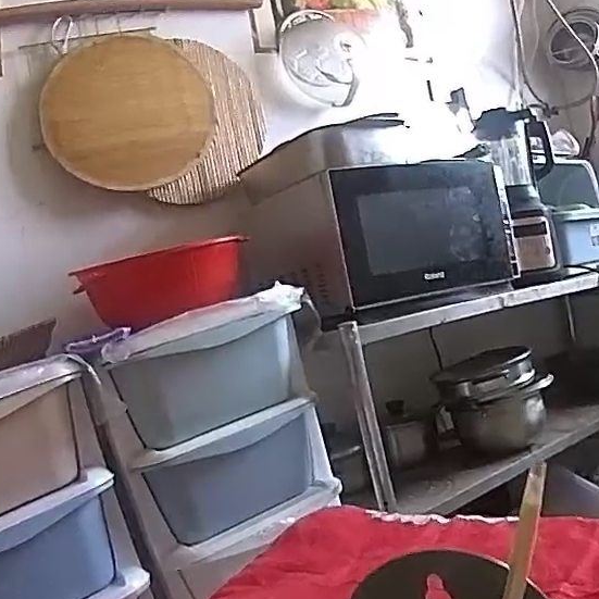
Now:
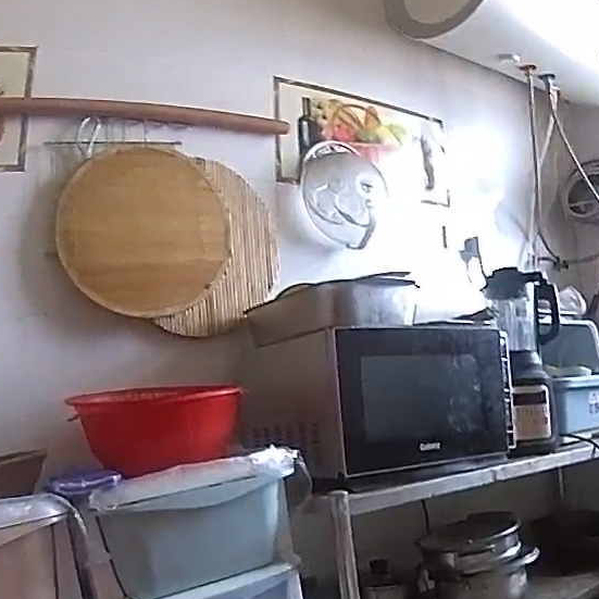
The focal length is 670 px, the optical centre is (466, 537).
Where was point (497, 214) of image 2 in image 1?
[480, 67]
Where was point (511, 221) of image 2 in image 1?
[495, 72]
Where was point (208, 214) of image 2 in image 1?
[190, 89]
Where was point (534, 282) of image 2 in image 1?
[524, 119]
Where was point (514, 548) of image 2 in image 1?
[528, 374]
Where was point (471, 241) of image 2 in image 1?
[457, 93]
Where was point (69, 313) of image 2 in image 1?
[63, 199]
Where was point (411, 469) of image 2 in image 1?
[417, 298]
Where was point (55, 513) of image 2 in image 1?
[69, 371]
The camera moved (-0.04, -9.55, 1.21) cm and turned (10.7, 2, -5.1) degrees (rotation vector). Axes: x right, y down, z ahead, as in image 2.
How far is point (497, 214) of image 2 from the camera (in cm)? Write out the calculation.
In image 1: (480, 67)
Lens distortion: too large to triangulate
Estimated depth: about 189.7 cm
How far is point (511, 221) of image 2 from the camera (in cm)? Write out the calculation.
In image 1: (495, 72)
Lens distortion: too large to triangulate
Estimated depth: about 195.0 cm
